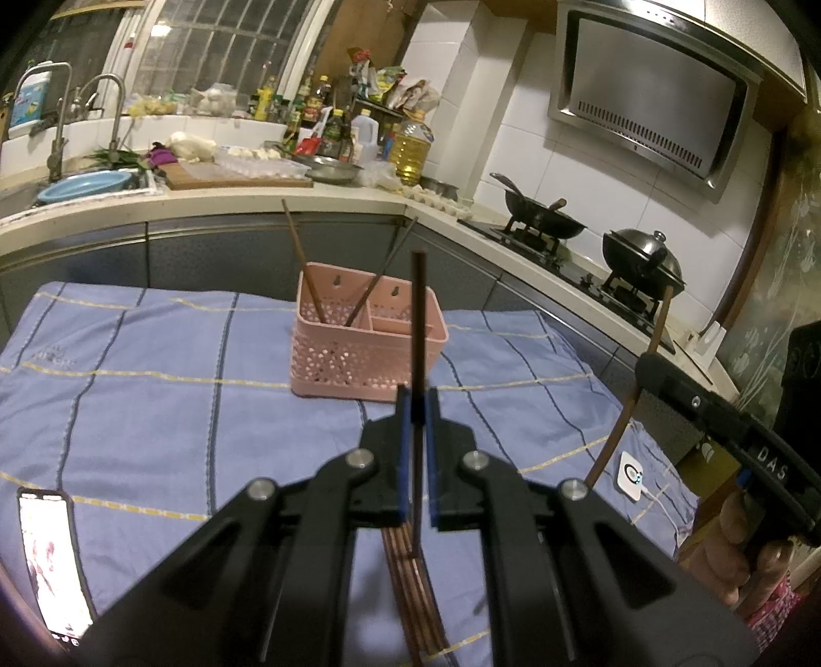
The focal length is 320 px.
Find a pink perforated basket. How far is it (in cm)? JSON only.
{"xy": [359, 354], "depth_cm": 31.5}
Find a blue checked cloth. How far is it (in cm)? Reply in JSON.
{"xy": [154, 370], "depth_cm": 25.7}
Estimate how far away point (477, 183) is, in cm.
132.8
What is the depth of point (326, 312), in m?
0.379
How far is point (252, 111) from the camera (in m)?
0.857
